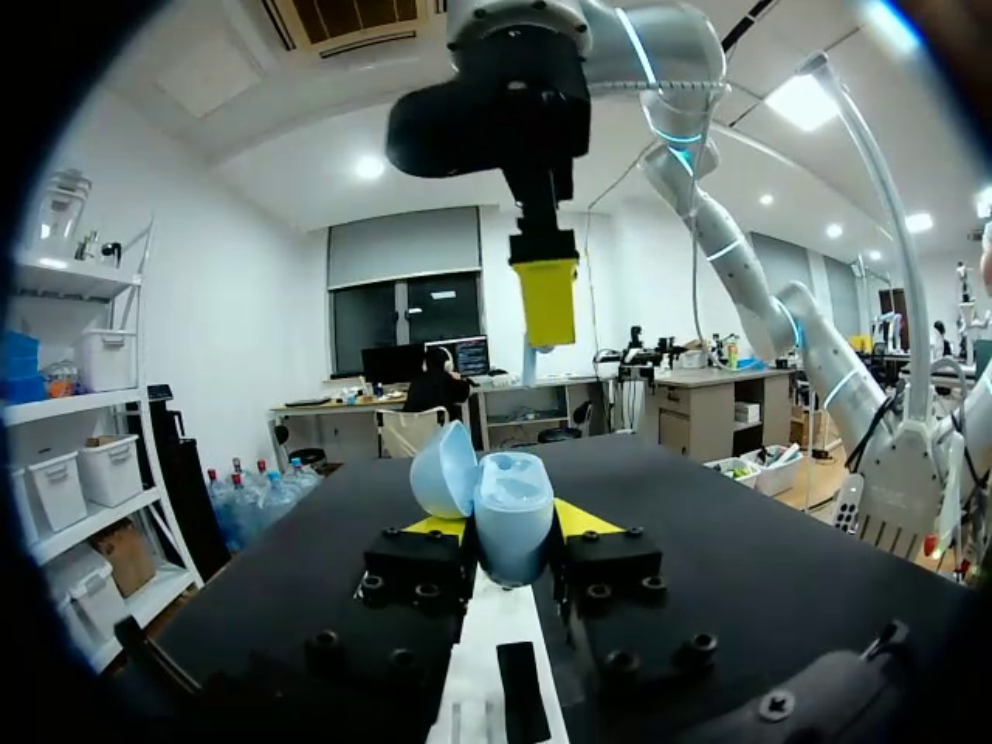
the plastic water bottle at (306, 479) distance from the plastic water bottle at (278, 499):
24.3 cm
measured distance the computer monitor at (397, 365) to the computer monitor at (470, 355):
60.2 cm
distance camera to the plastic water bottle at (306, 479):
147.6 cm
